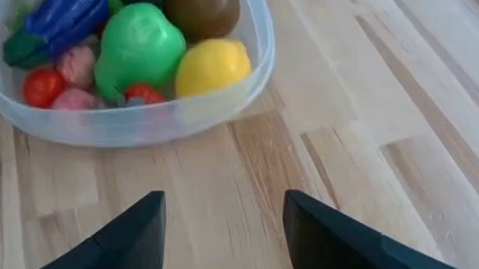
Dragging the eggplant to the left in the image: toward the centre or away from the centre? Answer: Away from the centre.
A person faces the camera. To push the eggplant toward the lemon, which way should they slide it, their left or right? Answer: Left.
